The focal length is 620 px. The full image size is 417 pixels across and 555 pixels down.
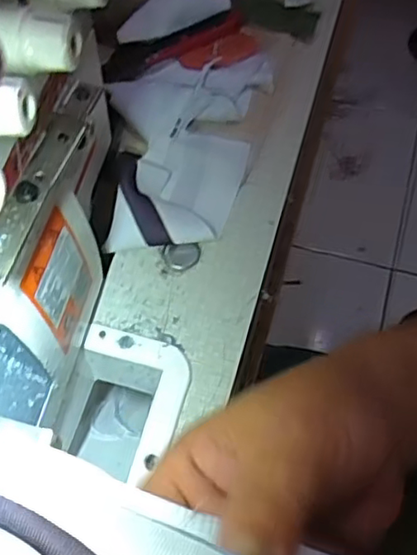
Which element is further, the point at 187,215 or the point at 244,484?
the point at 187,215

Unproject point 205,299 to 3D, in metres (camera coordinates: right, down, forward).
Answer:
(-0.003, 0.014, 0.363)

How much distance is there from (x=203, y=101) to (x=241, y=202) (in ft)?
0.243

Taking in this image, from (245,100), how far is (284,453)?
0.948 ft

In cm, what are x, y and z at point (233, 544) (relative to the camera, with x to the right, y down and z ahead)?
(0.7, 8.1, 18.5)

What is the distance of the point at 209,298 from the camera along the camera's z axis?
1.193ft

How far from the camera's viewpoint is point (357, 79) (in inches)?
58.62

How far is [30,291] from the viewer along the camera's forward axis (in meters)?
0.259

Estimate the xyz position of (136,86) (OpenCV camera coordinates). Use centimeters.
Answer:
(-5.0, -12.9, 43.2)

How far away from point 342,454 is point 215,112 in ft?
0.883

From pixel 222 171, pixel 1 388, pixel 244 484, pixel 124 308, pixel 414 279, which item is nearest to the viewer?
pixel 244 484

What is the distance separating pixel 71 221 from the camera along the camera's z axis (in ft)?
0.941

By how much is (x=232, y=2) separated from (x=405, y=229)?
129.6cm

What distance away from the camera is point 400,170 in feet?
5.170

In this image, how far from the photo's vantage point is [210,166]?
0.409 meters

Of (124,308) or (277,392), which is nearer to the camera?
(277,392)

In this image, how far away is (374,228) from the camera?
1.665 m

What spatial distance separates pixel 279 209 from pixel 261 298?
0.196 ft

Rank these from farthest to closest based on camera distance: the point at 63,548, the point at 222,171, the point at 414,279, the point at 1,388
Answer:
the point at 414,279, the point at 222,171, the point at 1,388, the point at 63,548

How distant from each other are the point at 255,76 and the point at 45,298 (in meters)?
0.246

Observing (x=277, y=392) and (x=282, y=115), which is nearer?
(x=277, y=392)

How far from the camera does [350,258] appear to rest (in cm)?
129.1

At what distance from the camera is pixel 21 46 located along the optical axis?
0.624ft
